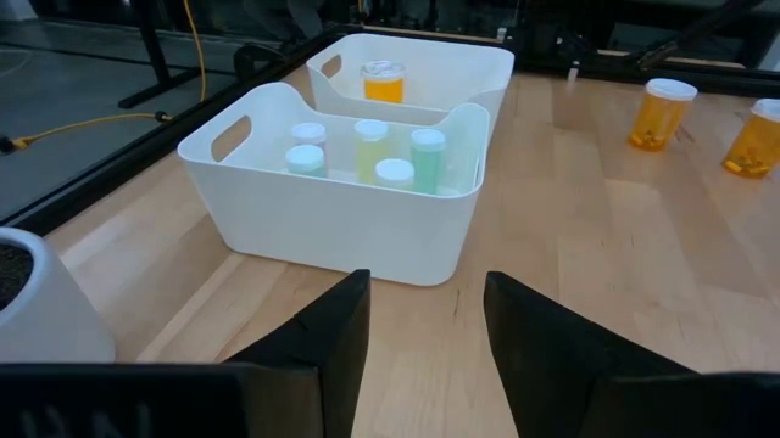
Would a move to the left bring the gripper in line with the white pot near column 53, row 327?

Yes.

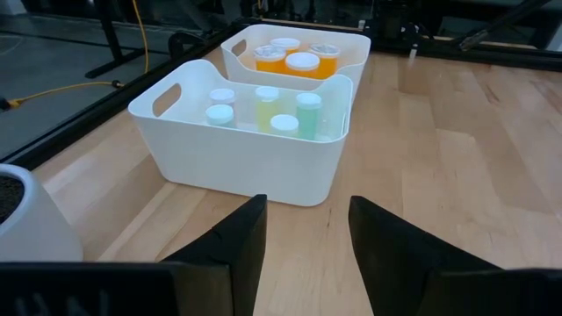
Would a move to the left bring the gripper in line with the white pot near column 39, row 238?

Yes.

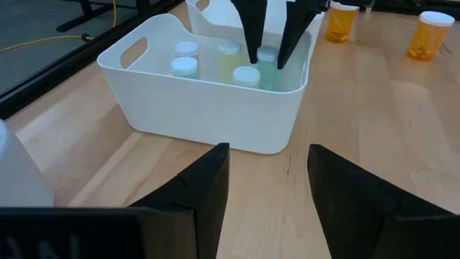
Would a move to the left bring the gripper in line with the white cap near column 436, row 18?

No.

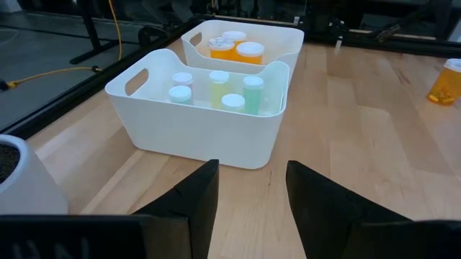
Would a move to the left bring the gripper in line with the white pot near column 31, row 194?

Yes.

